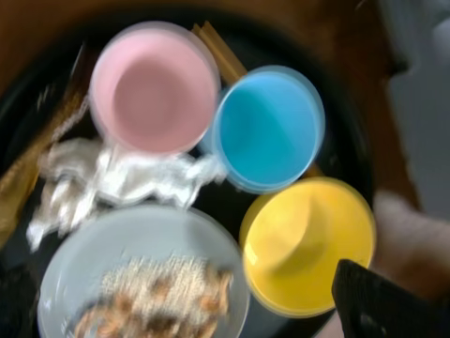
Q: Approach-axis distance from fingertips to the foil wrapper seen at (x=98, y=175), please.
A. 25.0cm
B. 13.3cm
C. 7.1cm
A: B.
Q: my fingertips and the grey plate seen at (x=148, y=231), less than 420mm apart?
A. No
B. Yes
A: B.
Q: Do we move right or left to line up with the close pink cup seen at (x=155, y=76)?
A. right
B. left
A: B.
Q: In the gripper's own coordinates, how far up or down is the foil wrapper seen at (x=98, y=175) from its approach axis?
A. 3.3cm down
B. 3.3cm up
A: A.
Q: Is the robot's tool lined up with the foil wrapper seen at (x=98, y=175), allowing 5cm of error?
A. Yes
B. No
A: B.
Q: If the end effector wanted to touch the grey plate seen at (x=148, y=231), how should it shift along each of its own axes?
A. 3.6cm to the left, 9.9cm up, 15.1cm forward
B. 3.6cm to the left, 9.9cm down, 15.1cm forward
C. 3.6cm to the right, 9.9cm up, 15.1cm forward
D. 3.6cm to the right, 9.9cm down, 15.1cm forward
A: B.
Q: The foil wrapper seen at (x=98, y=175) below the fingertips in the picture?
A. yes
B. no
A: B.
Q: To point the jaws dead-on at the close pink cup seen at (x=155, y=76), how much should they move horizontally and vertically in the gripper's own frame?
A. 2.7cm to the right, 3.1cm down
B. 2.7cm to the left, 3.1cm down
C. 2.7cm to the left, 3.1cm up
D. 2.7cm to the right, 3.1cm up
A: C.
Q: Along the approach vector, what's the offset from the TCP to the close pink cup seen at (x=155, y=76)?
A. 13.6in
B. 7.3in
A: B.
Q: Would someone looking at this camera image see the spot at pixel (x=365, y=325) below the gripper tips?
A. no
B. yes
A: B.
